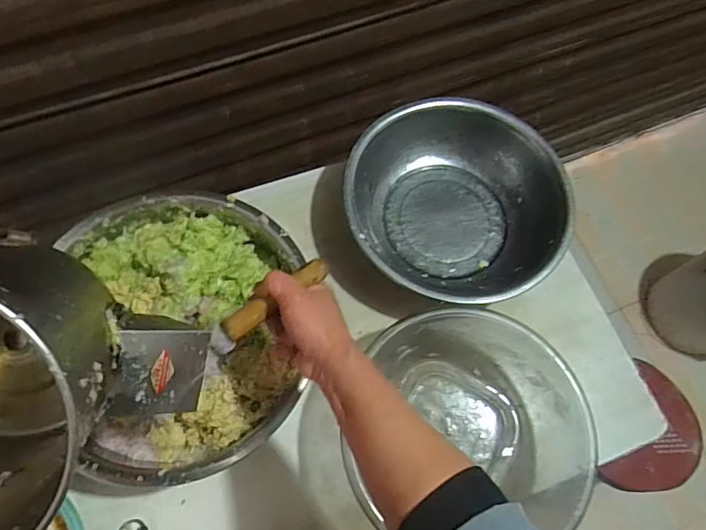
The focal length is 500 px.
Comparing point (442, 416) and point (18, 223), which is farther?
point (18, 223)

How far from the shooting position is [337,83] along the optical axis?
0.979m

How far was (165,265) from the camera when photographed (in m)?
0.670

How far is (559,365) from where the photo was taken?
645 mm

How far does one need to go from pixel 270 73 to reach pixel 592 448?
29.80 inches

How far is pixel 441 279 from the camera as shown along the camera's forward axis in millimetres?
802

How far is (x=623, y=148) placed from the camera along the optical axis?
5.445 ft

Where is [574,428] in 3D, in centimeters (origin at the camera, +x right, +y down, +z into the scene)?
(28.4, 21.0, 64.4)

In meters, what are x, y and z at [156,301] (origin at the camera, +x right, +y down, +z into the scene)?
(-0.273, 0.051, 0.682)

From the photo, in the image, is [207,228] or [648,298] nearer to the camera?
[207,228]

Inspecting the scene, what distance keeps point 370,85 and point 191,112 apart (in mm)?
370

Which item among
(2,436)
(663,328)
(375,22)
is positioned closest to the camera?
(2,436)

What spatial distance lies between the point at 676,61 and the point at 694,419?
97.1 cm

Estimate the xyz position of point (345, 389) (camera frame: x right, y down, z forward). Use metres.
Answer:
(-0.007, 0.114, 0.453)

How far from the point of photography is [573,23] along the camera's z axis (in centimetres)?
108.0

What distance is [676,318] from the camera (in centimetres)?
139.5

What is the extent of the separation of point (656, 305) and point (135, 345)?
1.501 metres

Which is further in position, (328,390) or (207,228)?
(207,228)

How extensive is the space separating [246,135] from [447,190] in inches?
16.31

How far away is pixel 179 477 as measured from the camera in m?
0.564

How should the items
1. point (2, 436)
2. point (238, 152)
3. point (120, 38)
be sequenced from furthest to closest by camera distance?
point (238, 152)
point (120, 38)
point (2, 436)

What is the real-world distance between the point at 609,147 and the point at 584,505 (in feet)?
4.609

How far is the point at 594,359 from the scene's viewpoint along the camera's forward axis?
770mm
